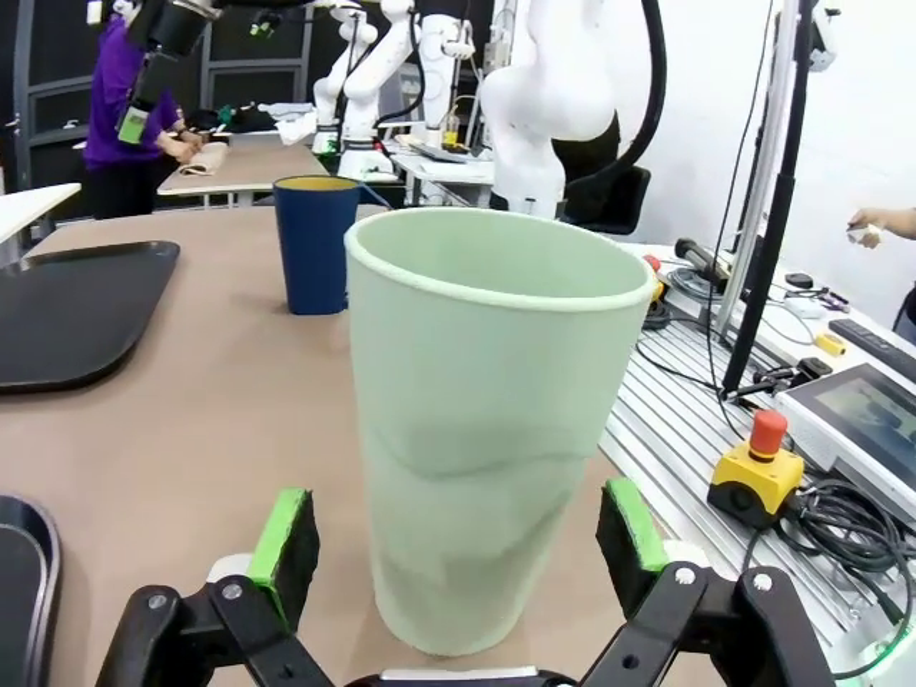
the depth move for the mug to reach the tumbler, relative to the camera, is closer
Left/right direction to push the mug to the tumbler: right.
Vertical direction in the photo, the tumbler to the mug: up.
